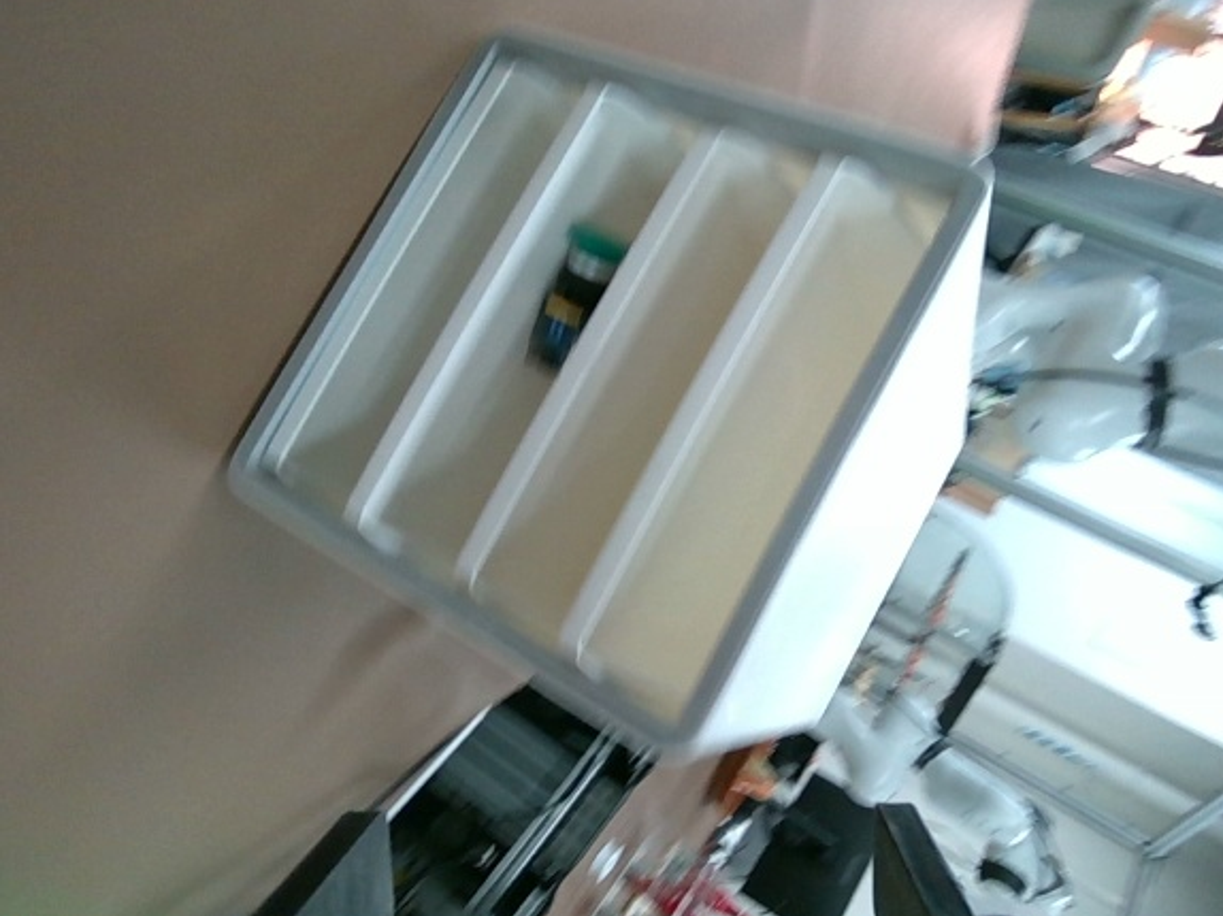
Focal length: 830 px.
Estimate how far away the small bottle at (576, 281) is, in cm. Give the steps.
Physical span ~ 7.7 cm
Endpoints: (537, 361), (602, 232)
Span in pixels = sqrt((602 - 537)**2 + (361 - 232)**2) = 144 px
Depth = focal length * physical span / span in pixels = 830 * 7.7 / 144 = 44.4 cm
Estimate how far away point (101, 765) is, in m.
0.446
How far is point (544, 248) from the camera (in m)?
0.429
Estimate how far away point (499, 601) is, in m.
0.390
